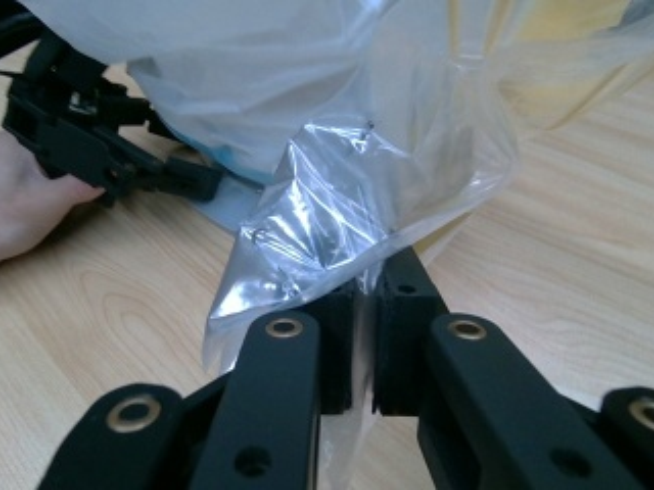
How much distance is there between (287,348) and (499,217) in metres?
0.255

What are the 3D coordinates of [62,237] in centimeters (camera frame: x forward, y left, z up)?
(32.1, 19.6, 0.5)

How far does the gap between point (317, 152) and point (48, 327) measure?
0.247 m

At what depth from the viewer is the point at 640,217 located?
0.922 ft

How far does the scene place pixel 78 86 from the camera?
0.256 m

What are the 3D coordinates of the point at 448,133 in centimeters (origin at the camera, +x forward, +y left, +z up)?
(11.8, -3.2, 2.9)

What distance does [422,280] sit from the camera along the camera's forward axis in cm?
8.5

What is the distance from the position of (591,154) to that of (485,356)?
31.0 centimetres

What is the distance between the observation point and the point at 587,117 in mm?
341

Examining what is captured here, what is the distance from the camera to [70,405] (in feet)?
0.798

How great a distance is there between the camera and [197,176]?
290 millimetres

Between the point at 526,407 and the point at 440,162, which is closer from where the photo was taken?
the point at 526,407

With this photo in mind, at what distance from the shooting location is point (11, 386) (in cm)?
25.3

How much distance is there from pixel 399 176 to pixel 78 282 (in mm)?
264

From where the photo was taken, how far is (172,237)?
1.017ft

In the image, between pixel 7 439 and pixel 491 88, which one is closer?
pixel 491 88

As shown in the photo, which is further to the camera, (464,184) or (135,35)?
(135,35)
